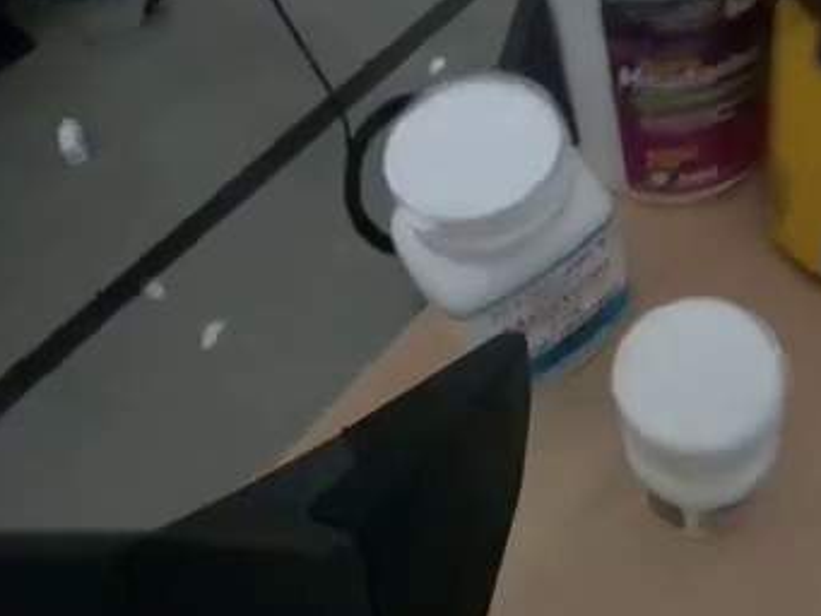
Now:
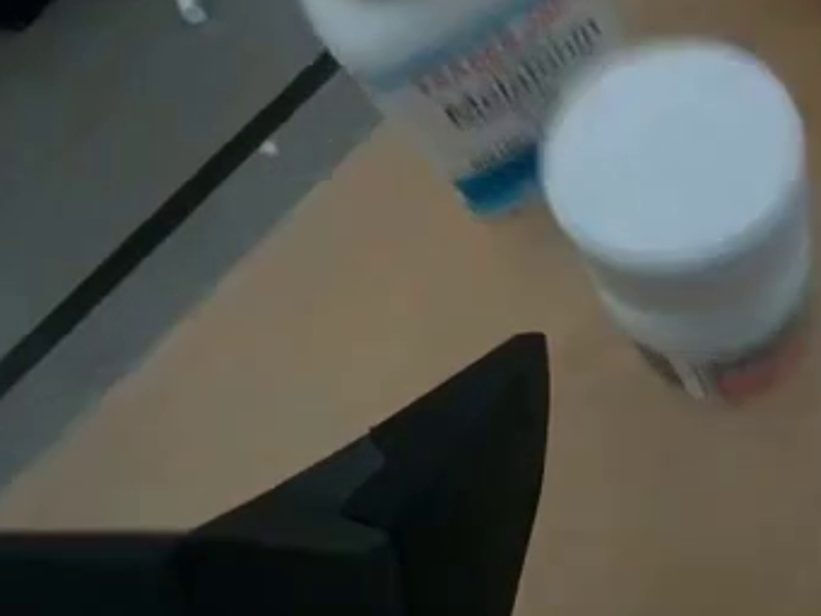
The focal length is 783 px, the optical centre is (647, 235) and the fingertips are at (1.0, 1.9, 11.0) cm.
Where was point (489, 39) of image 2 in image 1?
[540, 282]
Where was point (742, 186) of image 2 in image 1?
[748, 400]
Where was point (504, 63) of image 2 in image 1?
[547, 296]
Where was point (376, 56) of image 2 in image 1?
[464, 299]
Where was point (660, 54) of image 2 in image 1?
[681, 307]
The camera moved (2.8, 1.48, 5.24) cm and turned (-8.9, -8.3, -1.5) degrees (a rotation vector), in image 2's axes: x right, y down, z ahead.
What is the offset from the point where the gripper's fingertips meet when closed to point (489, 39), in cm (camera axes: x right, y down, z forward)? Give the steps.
Same point in image 1: (540, 282)
Lens distortion: small
Corrected for the turn = (540, 282) rotated by (8.9, 8.3, 1.5) degrees = (655, 159)
Disparity in x = 655 - 489 = 166 px
Pixels from centre = 655 - 647 = 8 px
Depth = (focal length · move right - pixels from centre · move ahead) / disparity = (783 · 2.8 - 8 · 5.24) / 166 = (2192.4 - 41.92) / 166 = 2150.48 / 166 = 13.0 cm
Right of the camera = (x - centre x) · depth / focal length = (489 - 647) · 13.0 / 783 = -2.6 cm
Down from the camera = (y - centre y) · depth / focal length = (39 - 235) · 13.0 / 783 = -3.3 cm
From the fingertips = (right, down, depth) - fingertips = (-2.6, -3.3, 13.0) - (1.0, 1.9, 11.0) = (-3.6, -5.2, 2.0) cm
Between the fingers? no
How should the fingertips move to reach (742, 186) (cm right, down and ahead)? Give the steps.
Same point in image 1: (748, 400)
Lens distortion: small
Corrected for the turn = (748, 400) rotated by (8.9, 8.3, 1.5) degrees = (860, 283)
Disparity in x = 860 - 742 = 118 px
Pixels from centre = 860 - 647 = 213 px
Depth = (focal length · move right - pixels from centre · move ahead) / disparity = (783 · 2.8 - 213 · 5.24) / 118 = (2192.4 - 1116.12) / 118 = 1076.28 / 118 = 9.1 cm
Right of the camera = (x - centre x) · depth / focal length = (742 - 647) · 9.1 / 783 = 1.1 cm
Down from the camera = (y - centre y) · depth / focal length = (186 - 235) · 9.1 / 783 = -0.6 cm
From the fingertips = (right, down, depth) - fingertips = (1.1, -0.6, 9.1) - (1.0, 1.9, 11.0) = (0.1, -2.5, -1.9) cm
Between the fingers? no
